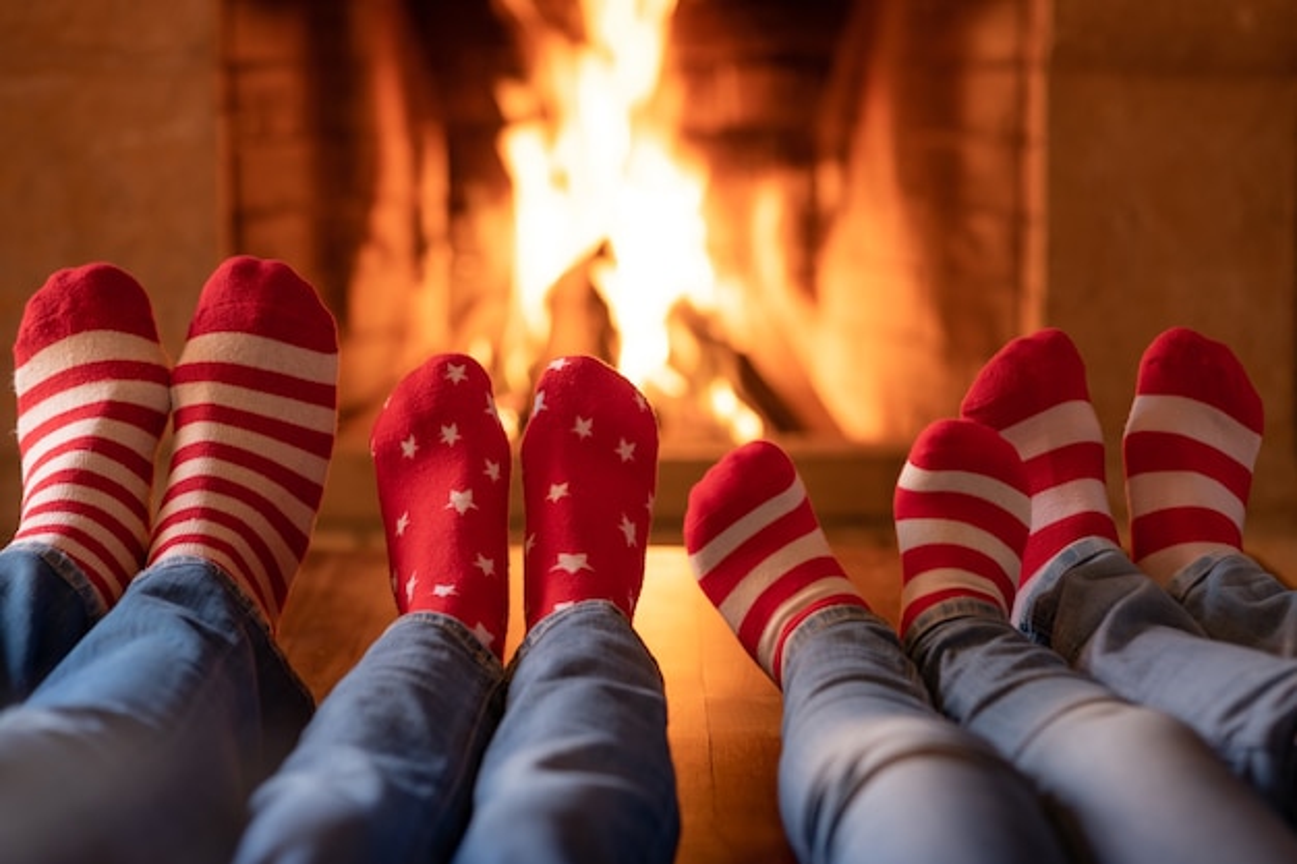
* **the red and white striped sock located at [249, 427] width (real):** 10 cm
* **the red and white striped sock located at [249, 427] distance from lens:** 157 cm
